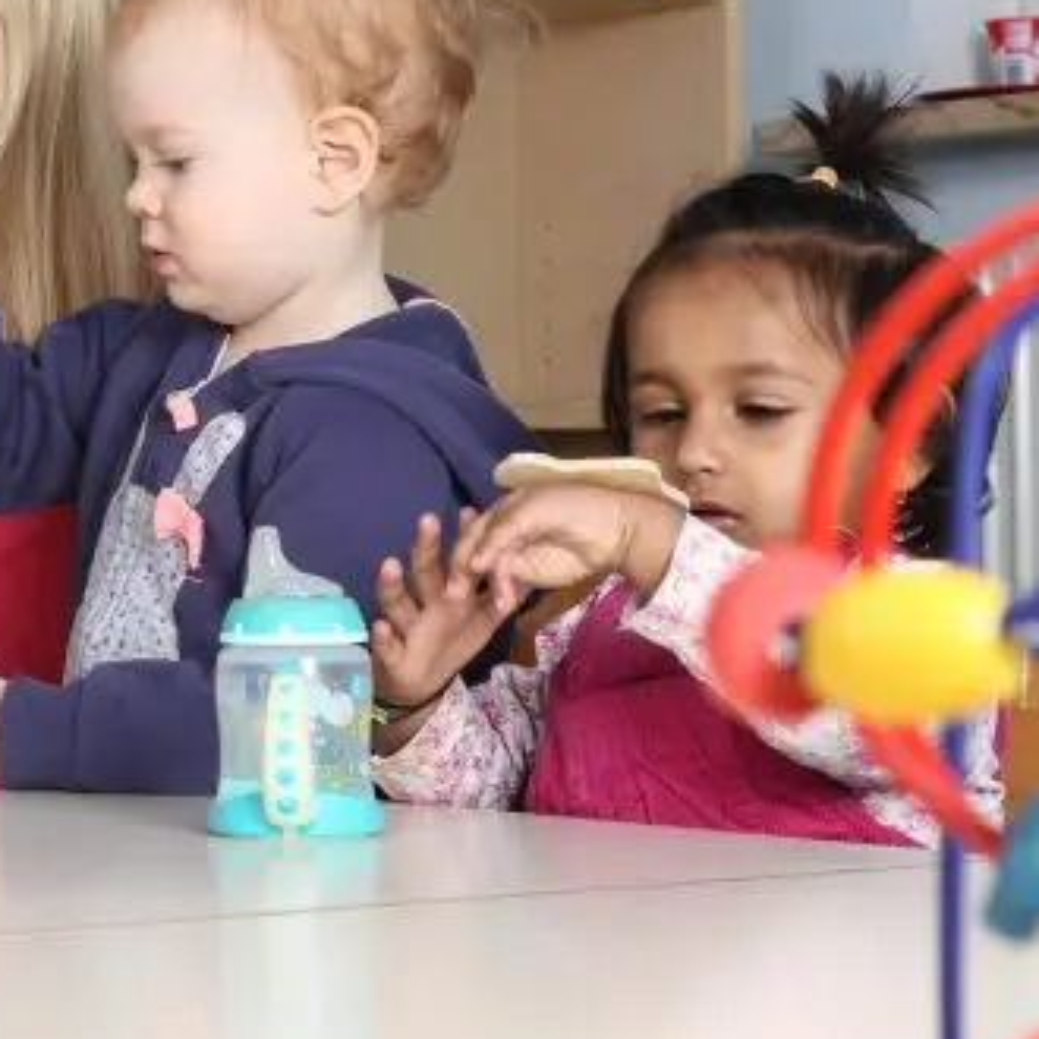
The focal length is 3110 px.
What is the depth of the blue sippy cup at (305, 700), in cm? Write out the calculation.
Opposite edges: (294, 593), (294, 835)
Actual size ≈ 9.3 cm
Apparent size = 835 - 593 = 242 px
Depth = focal length * actual size / apparent size = 3110 * 9.3 / 242 = 119.5 cm
